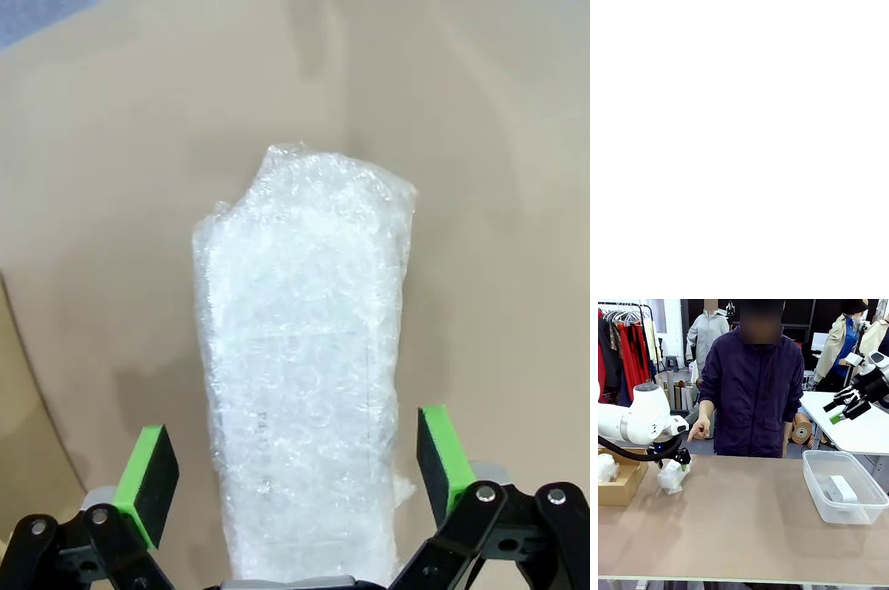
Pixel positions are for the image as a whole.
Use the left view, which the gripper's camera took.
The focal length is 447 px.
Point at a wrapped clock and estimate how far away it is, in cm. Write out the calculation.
Location: (304, 320)
Edges: (203, 359), (395, 369)
Size in the image = sqrt((395 - 203)^2 + (369 - 359)^2) = 192 px
Real size: about 5.5 cm
Depth = focal length * real size / size in the image = 447 * 5.5 / 192 = 12.8 cm
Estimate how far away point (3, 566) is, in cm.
7.3
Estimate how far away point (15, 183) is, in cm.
19.0
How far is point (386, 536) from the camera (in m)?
0.13
